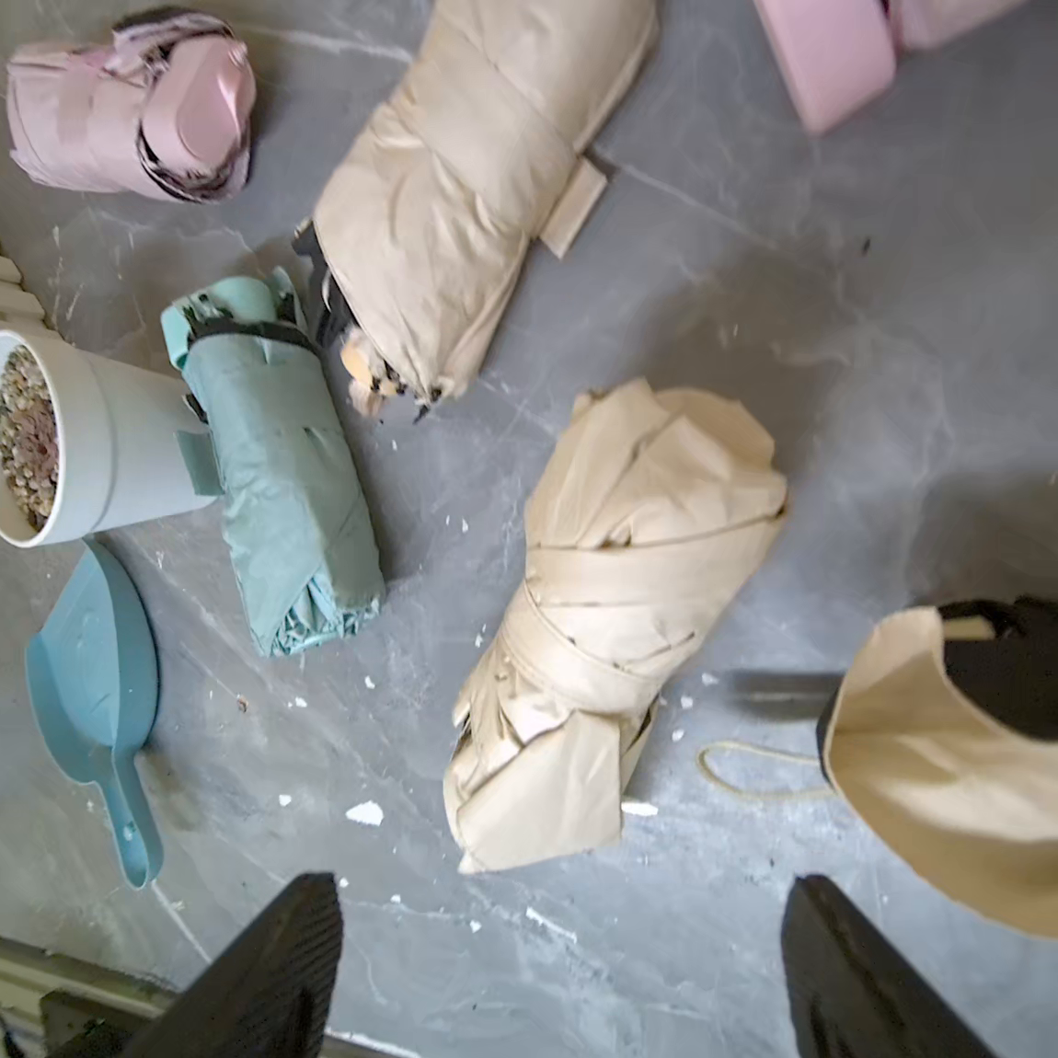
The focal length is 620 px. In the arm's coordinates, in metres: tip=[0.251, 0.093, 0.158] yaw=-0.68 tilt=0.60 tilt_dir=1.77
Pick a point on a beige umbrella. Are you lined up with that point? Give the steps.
Beige umbrella: pixel (614, 621)
Going straight down, the gripper lands at: (748, 665)
Offset right in the picture ≈ -0.030 m
Offset up in the picture ≈ 0.022 m
Picture right, in the arm's axes = (cos(yaw), sin(yaw)) = (cos(-0.68), sin(-0.68)) = (0.778, -0.629)
Picture up, in the arm's axes = (-sin(yaw), cos(yaw)) = (0.629, 0.778)
Move = offset right * picture right + offset up * picture up = -0.030 * (0.778, -0.629) + 0.022 * (0.629, 0.778) = (-0.010, 0.036) m
Goal = tip + move = (0.251, 0.093) + (-0.010, 0.036) = (0.241, 0.129) m
Length of the move = sqrt((-0.010)^2 + 0.036^2) = 0.037 m
Lined up (within 0.02 m)? 0.037 >= 0.02, so no
